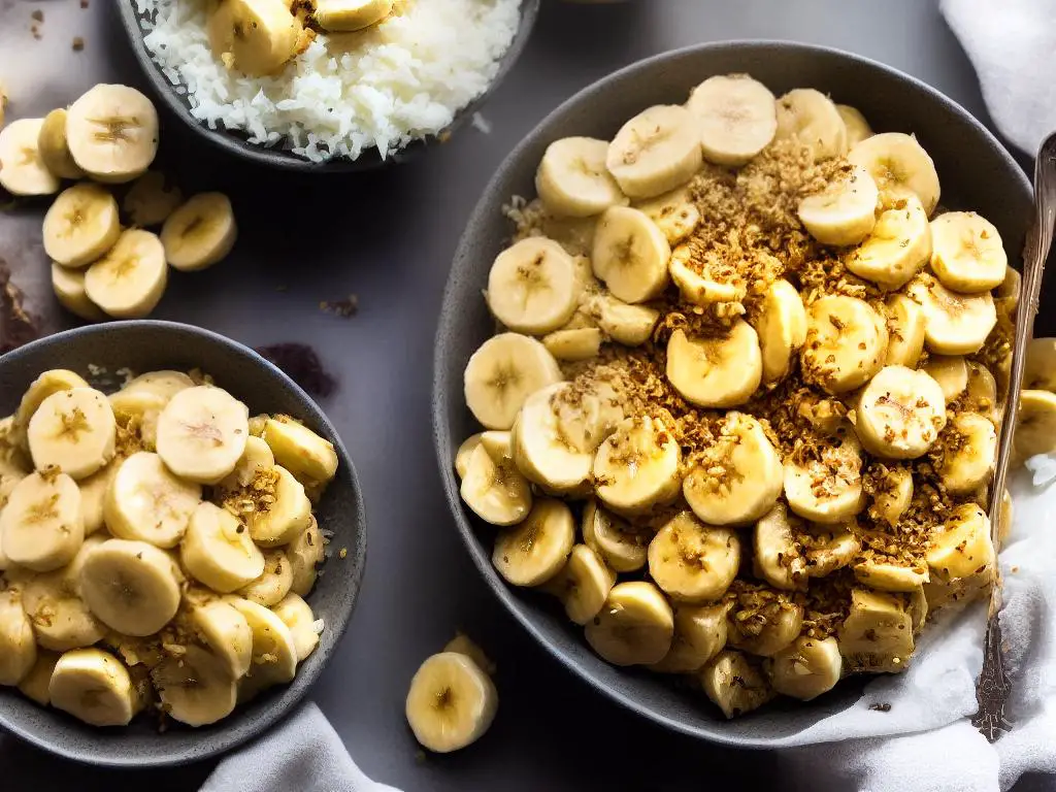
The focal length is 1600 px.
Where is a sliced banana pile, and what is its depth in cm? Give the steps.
Pixel: (745, 392)
Opposite edges: (745, 75), (745, 708)
Apparent size = 708 − 75 = 633 px
Physical size ≈ 20.7 cm
Distance from the camera = focal length × physical size / apparent size = 1600 × 20.7 / 633 = 52.3 cm
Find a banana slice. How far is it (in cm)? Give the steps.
Pixel: (735, 474)
Opposite edges: (715, 524), (757, 421)
Apparent size = √((757 − 715)² + (524 − 421)²) = 111 px
Physical size ≈ 3.5 cm
Distance from the camera = focal length × physical size / apparent size = 1600 × 3.5 / 111 = 50.5 cm
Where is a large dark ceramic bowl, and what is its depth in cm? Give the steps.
Pixel: (602, 116)
Opposite edges: (543, 644), (813, 46)
Apparent size = √((813 − 543)² + (644 − 46)²) = 656 px
Physical size ≈ 22.4 cm
Distance from the camera = focal length × physical size / apparent size = 1600 × 22.4 / 656 = 54.6 cm
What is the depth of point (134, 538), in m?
0.511
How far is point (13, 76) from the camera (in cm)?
60.0
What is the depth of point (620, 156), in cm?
54.4
